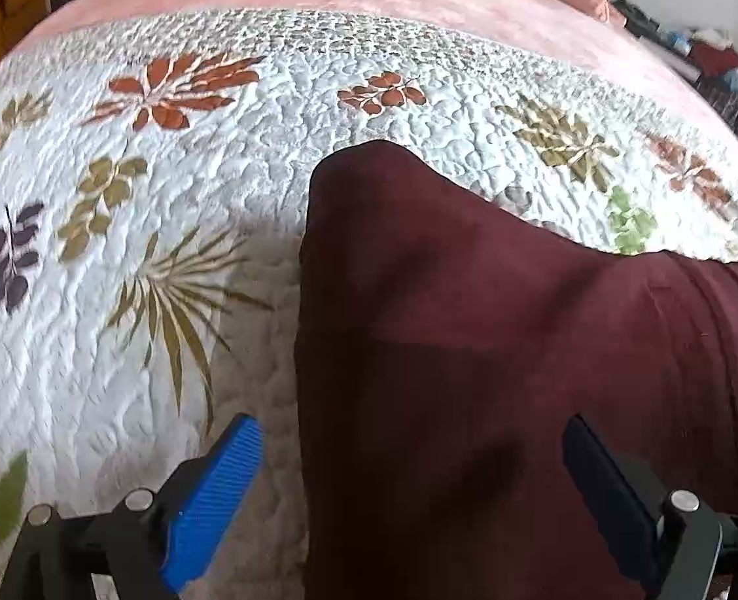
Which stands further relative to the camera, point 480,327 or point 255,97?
point 255,97

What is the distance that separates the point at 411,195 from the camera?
0.592 ft

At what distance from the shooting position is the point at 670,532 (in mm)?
54

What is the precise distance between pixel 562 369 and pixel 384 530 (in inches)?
3.56

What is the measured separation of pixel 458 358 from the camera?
5.58 inches

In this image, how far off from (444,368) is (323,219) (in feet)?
0.29

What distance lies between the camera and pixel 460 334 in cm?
14.7

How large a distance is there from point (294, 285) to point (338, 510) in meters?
0.12

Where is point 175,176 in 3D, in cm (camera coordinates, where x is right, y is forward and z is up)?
(-13.0, 23.6, 8.1)

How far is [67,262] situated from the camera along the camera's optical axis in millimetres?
193

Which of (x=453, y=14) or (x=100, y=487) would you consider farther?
(x=453, y=14)

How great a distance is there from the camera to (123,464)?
14.8 centimetres

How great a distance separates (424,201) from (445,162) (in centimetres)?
12.0

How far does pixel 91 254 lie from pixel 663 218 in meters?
0.47

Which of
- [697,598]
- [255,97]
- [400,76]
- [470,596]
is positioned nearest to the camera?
[697,598]

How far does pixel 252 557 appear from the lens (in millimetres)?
138

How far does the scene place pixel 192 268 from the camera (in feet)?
0.67

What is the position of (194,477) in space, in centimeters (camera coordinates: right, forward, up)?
(-4.3, 8.3, -4.1)

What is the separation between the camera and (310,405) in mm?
145

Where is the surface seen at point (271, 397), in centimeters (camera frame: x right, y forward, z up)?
(-4.6, 17.8, -4.4)

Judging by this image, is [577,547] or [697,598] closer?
[697,598]

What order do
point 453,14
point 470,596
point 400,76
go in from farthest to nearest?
1. point 453,14
2. point 400,76
3. point 470,596
